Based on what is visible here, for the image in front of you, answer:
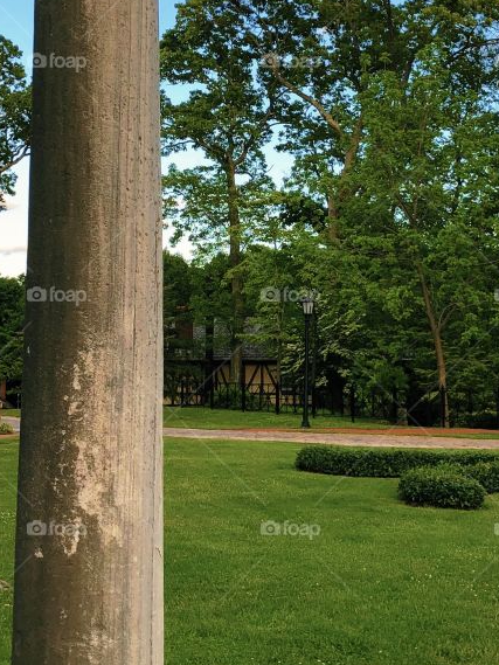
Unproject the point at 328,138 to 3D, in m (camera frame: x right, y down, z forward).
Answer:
(2.96, -7.23, 39.69)

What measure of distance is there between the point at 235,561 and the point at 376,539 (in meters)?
2.25

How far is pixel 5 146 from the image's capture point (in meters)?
43.5

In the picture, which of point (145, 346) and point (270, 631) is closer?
point (145, 346)

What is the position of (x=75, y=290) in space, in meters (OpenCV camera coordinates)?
(-0.74, -0.18, 4.62)

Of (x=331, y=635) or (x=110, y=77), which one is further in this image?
(x=331, y=635)

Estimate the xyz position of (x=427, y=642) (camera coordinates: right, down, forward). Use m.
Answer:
(1.41, 2.43, 8.78)

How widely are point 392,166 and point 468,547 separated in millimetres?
21171

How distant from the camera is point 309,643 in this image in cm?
882

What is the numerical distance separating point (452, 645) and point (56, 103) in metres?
5.76

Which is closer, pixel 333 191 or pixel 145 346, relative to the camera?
pixel 145 346

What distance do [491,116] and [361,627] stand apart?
27.5 m

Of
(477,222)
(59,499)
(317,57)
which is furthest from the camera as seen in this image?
(317,57)

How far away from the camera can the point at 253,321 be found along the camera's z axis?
41.2 meters

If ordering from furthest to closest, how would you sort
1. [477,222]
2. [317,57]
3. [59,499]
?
[317,57] → [477,222] → [59,499]

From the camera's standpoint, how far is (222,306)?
42001 millimetres

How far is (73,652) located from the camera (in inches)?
181

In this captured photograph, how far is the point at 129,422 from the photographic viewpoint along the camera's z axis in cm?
469

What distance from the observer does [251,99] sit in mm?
40454

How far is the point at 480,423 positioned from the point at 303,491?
19947mm

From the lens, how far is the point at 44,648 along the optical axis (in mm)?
4621

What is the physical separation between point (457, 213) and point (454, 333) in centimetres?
434

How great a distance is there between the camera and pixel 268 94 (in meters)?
40.6
